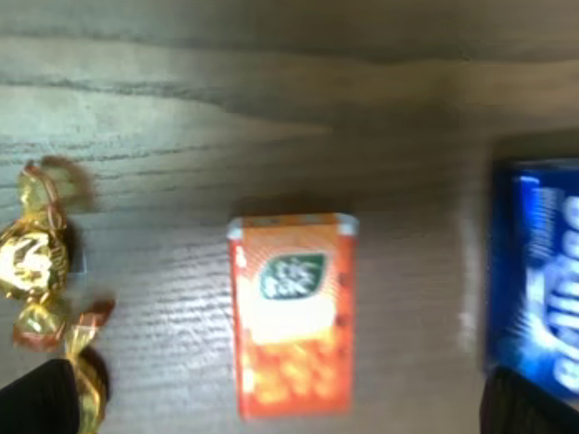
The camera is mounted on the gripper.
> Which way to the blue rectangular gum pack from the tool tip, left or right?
right
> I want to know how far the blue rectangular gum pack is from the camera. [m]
0.159 m
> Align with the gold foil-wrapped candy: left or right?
left
